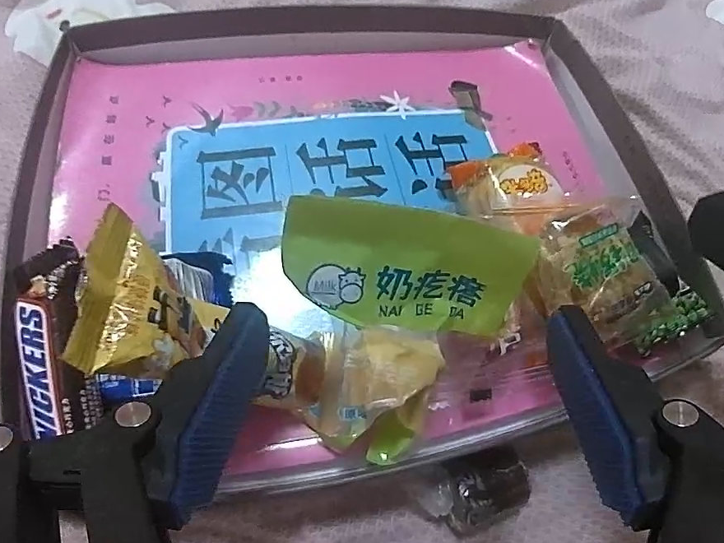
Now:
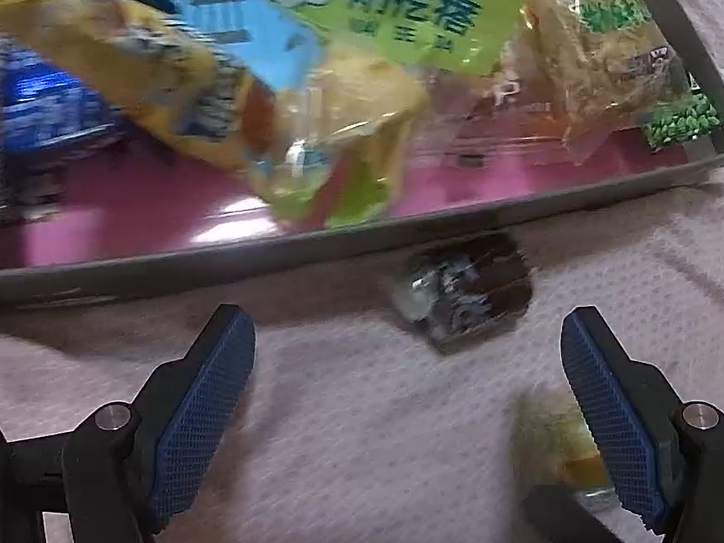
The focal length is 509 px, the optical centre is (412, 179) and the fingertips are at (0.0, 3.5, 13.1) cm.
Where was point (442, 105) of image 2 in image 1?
[456, 359]
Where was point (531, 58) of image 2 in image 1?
[532, 309]
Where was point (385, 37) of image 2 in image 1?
[408, 315]
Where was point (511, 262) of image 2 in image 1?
[514, 472]
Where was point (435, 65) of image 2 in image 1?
[450, 329]
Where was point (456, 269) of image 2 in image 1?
[469, 482]
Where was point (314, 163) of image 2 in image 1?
[355, 416]
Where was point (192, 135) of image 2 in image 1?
[259, 395]
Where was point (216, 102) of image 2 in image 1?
[279, 376]
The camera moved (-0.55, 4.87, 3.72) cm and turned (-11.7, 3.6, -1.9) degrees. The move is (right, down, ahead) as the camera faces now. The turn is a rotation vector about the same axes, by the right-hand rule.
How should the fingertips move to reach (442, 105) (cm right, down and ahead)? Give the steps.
Same point in image 1: (456, 359)
Lens distortion: small
With the camera's turn undone = (456, 359) rotated by (11.7, -3.6, 1.9) degrees = (418, 249)
Disparity in y = 249 - 105 = 144 px
Pixels from centre = 249 - 179 = 70 px
Depth = (focal length * move down - pixels from centre * move ahead) / disparity = (509 * 4.87 - 70 * 3.72) / 144 = (2478.83 - 260.4) / 144 = 2218.43 / 144 = 15.4 cm
Right of the camera = (x - centre x) * depth / focal length = (442 - 412) * 15.4 / 509 = 0.9 cm
Down from the camera = (y - centre y) * depth / focal length = (105 - 179) * 15.4 / 509 = -2.2 cm
From the fingertips = (right, down, depth) - fingertips = (0.9, -2.2, 15.4) - (0.0, 3.5, 13.1) = (0.9, -5.7, 2.3) cm
Between the fingers? no
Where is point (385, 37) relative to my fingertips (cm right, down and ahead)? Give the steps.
Same point in image 1: (408, 315)
Lens distortion: small
With the camera's turn undone = (408, 315) rotated by (11.7, -3.6, 1.9) degrees = (374, 207)
Disparity in y = 207 - 37 = 170 px
Pixels from centre = 207 - 179 = 28 px
Depth = (focal length * move down - pixels from centre * move ahead) / disparity = (509 * 4.87 - 28 * 3.72) / 170 = (2478.83 - 104.16) / 170 = 2374.67 / 170 = 14.0 cm
Right of the camera = (x - centre x) * depth / focal length = (385 - 412) * 14.0 / 509 = -0.7 cm
Down from the camera = (y - centre y) * depth / focal length = (37 - 179) * 14.0 / 509 = -3.9 cm
From the fingertips = (right, down, depth) - fingertips = (-0.7, -3.9, 14.0) - (0.0, 3.5, 13.1) = (-0.7, -7.4, 0.9) cm
Between the fingers? no
